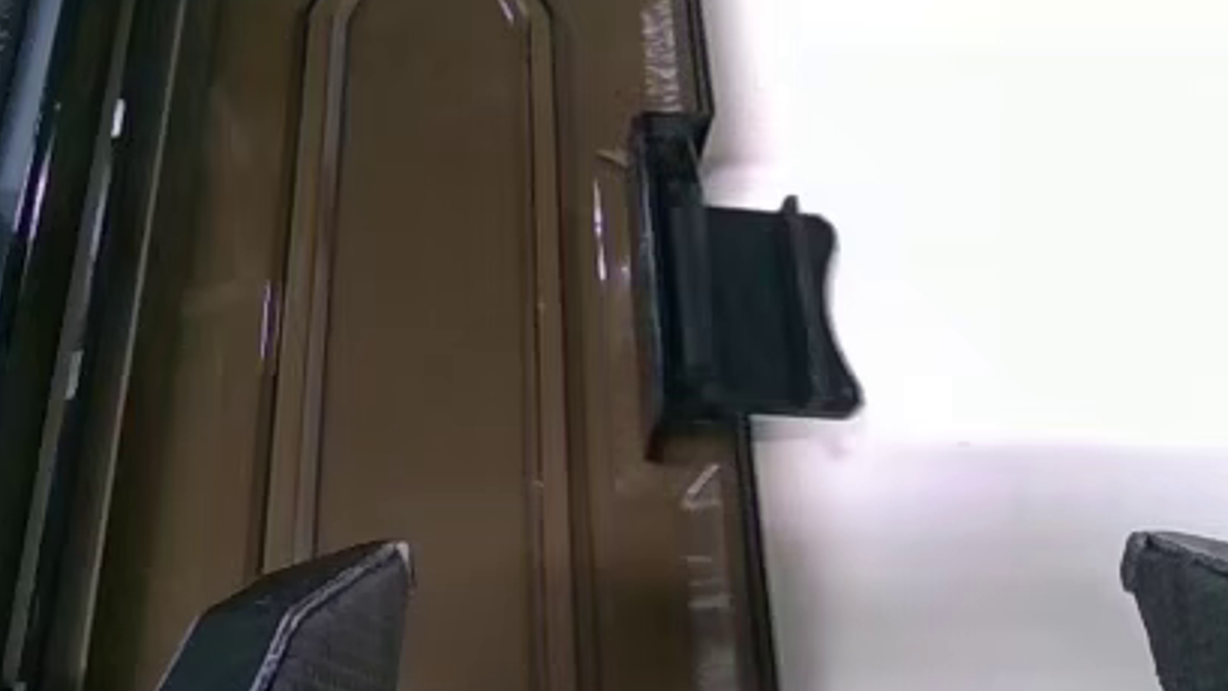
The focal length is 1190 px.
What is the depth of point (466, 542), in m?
0.148
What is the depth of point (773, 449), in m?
0.160
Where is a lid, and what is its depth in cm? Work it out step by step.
Pixel: (424, 292)
Edge pixels: (86, 442), (753, 495)
Apparent size = √((753 − 86)² + (495 − 442)²) = 669 px
Real size ≈ 8.5 cm
Depth = focal length × real size ÷ apparent size = 1190 × 8.5 ÷ 669 = 15.1 cm
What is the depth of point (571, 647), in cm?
14.3
